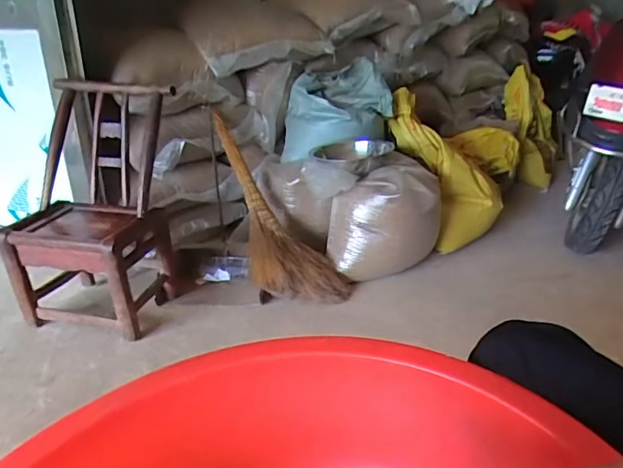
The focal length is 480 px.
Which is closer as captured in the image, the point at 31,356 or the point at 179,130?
the point at 31,356

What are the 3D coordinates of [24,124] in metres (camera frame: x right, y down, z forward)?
(-0.915, -0.350, 1.590)

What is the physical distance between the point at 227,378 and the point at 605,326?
1.31 metres

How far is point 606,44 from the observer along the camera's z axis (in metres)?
1.61

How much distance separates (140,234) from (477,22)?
2.21m

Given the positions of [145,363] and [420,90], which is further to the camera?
[420,90]

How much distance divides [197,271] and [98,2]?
0.82 meters

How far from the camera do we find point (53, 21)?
4.324 ft

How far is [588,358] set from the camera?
0.43 metres

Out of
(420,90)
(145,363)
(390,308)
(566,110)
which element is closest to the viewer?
(145,363)

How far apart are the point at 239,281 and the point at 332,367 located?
1.12 meters

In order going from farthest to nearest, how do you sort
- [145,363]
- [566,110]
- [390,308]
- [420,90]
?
[420,90] → [566,110] → [390,308] → [145,363]

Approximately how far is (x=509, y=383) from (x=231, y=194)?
4.884ft

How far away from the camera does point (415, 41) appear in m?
2.41

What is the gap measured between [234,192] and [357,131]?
51.4cm

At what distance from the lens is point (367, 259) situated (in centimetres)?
153.9

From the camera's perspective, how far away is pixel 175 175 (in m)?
1.67

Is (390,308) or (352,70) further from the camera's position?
(352,70)

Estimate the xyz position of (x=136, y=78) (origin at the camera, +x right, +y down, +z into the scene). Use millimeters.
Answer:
(-534, -475, 1494)

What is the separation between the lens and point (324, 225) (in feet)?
5.71

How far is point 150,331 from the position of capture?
1375 millimetres

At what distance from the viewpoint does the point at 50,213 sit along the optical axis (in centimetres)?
141.4

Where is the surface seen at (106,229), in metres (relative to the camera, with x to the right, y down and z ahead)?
(-0.562, -0.012, 1.360)
